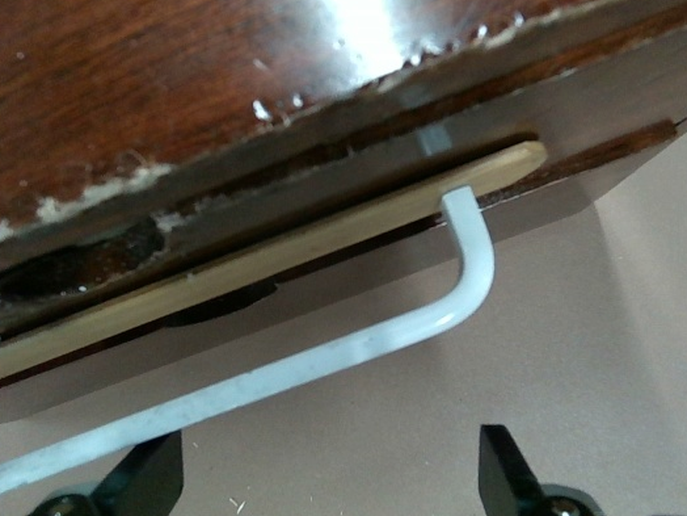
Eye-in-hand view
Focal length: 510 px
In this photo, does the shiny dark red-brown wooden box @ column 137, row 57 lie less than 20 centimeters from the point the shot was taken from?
yes

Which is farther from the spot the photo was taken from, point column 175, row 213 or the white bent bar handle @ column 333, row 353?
the white bent bar handle @ column 333, row 353

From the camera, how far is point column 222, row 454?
roughly 27.7 centimeters

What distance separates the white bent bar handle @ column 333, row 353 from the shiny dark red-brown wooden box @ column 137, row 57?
roughly 7.6 centimeters

